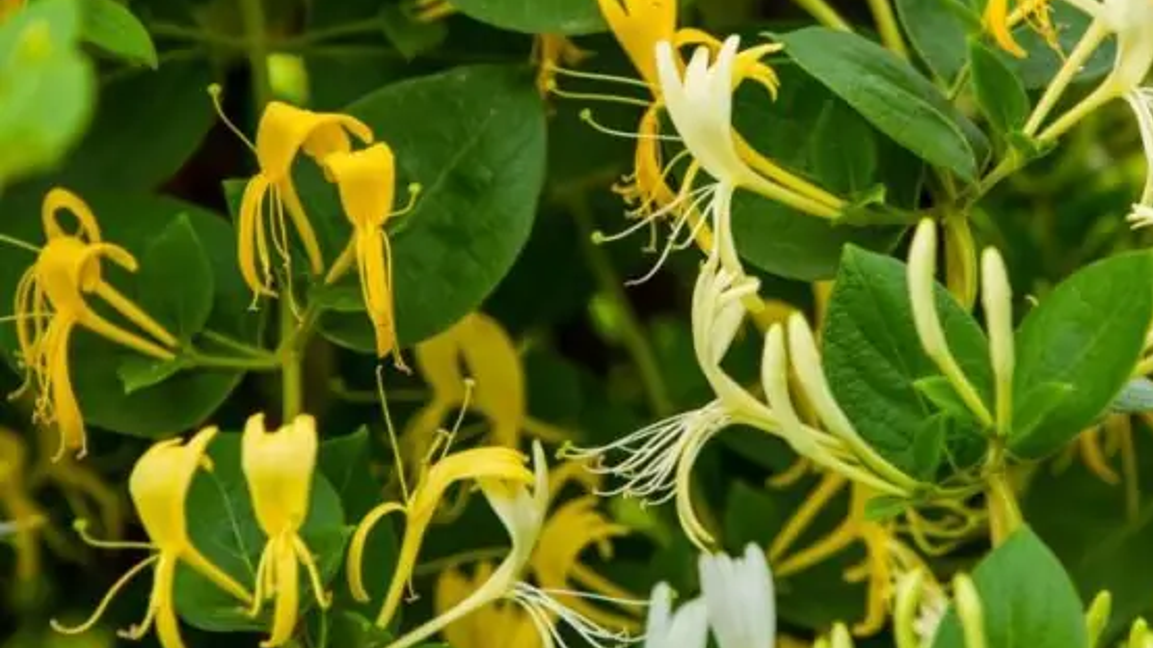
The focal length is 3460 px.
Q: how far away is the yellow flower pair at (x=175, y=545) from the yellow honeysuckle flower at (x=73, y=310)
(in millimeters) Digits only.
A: 54
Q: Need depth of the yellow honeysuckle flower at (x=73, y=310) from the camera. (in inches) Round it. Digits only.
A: 22
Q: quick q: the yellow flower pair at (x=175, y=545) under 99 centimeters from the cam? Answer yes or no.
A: yes
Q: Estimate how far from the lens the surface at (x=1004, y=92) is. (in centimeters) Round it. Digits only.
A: 52
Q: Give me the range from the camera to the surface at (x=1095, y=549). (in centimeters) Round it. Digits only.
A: 67
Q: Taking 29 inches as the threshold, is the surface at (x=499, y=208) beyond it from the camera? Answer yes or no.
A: no
